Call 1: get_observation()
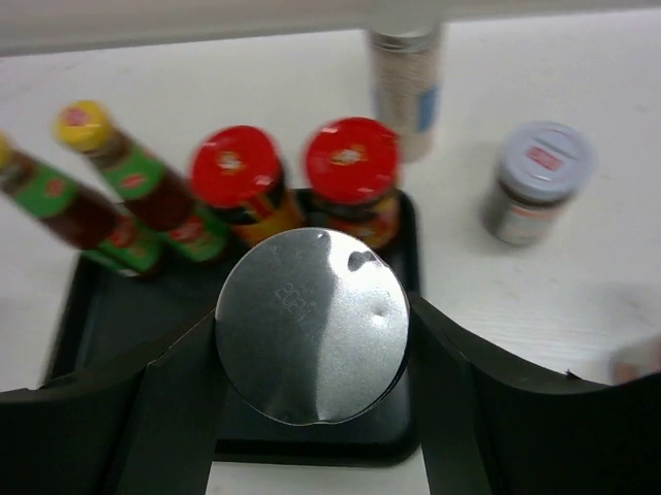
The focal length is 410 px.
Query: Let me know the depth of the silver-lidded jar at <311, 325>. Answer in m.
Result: 0.113
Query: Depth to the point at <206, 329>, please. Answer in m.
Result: 0.113
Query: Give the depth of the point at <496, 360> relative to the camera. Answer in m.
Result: 0.085
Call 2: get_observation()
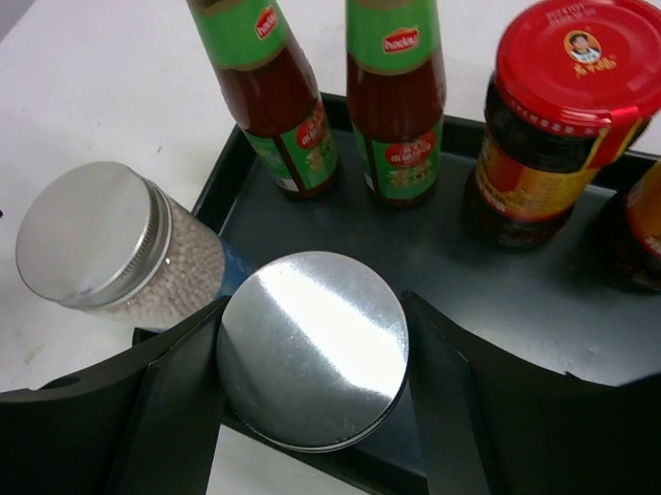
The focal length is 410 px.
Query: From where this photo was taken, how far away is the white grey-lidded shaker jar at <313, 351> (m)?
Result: 0.119
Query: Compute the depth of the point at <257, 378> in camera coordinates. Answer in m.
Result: 0.117
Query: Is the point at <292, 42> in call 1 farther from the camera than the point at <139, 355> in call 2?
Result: Yep
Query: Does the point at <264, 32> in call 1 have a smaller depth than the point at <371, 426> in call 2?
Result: Nope
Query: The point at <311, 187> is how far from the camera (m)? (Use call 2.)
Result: 0.287
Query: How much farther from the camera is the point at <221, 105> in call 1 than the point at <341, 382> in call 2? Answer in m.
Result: 0.377
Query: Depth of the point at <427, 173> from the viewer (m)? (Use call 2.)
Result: 0.254
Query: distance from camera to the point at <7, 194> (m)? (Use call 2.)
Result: 0.369
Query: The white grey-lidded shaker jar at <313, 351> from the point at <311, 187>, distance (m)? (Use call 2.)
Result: 0.184
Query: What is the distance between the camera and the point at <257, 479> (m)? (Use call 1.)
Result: 0.324
